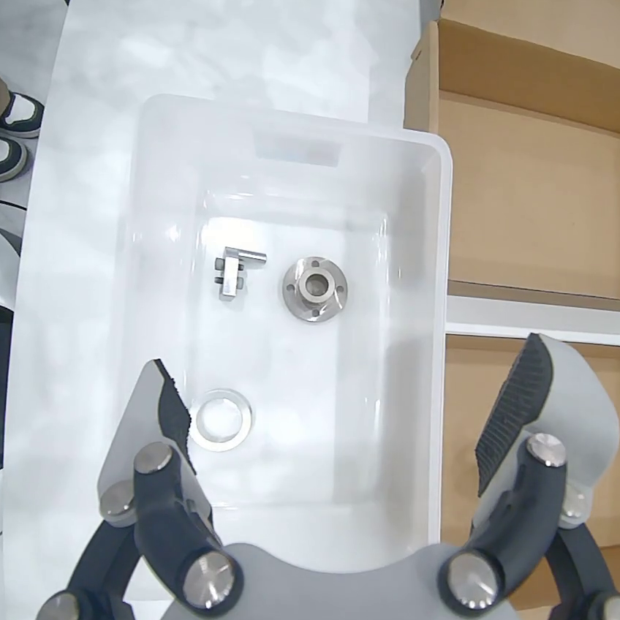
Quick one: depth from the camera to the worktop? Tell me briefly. Looks like 32.2 cm.
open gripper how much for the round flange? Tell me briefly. I'd estimate 5.6 cm.
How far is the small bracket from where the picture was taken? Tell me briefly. Somewhere near 28.8 cm.
